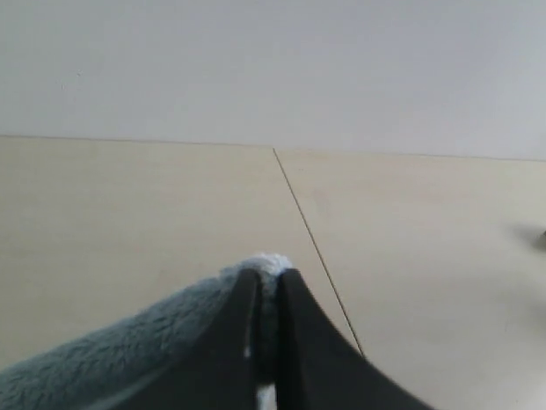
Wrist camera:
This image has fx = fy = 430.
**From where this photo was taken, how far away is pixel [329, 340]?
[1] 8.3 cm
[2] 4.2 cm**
1

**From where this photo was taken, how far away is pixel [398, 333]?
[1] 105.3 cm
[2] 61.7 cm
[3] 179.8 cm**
2

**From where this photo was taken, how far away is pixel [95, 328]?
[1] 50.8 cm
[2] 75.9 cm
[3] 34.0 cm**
1

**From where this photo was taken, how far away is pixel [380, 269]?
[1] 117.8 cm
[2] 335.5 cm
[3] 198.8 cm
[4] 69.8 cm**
4

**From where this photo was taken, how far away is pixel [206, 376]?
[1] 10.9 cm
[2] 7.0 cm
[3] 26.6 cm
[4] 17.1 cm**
2

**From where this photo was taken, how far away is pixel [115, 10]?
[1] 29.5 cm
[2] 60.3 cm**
2

